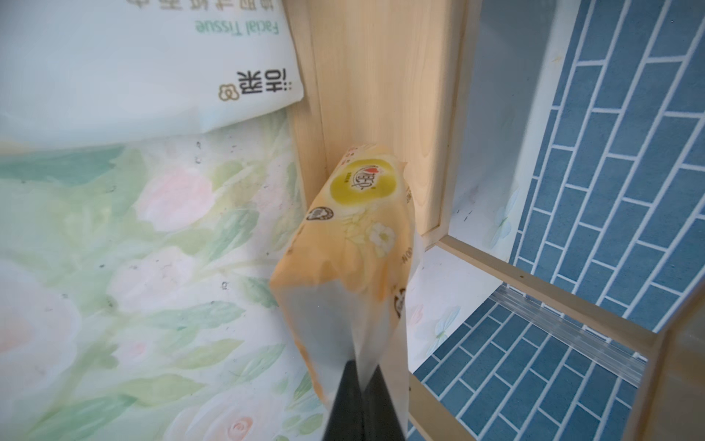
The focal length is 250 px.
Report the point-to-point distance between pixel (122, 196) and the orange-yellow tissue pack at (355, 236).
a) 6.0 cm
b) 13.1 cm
b)
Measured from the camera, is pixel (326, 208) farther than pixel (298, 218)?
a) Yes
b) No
b)
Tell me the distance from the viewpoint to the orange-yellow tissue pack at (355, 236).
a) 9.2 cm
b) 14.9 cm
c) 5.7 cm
a)
